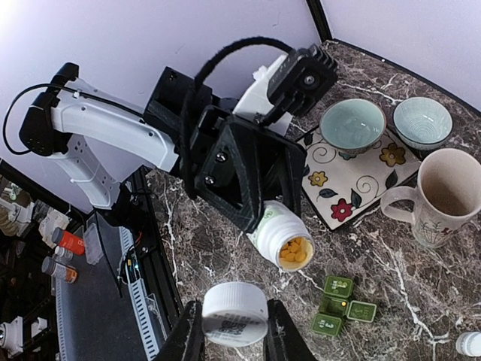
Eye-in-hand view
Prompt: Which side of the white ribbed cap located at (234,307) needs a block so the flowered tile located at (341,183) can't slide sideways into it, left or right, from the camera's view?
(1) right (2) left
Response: (1) right

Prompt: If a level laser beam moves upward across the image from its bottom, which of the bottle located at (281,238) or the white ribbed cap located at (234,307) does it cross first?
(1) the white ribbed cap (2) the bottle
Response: (1) the white ribbed cap

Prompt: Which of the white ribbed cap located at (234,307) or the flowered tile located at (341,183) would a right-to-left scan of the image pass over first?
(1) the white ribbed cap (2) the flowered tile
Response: (2) the flowered tile

